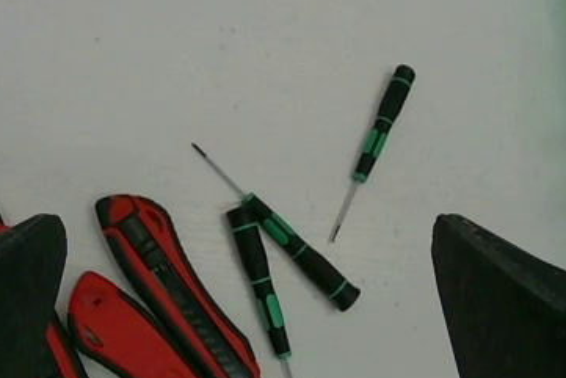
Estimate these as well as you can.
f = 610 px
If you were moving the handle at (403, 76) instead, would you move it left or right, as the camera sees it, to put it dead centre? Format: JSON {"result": "left"}
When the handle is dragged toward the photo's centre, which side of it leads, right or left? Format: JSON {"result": "left"}
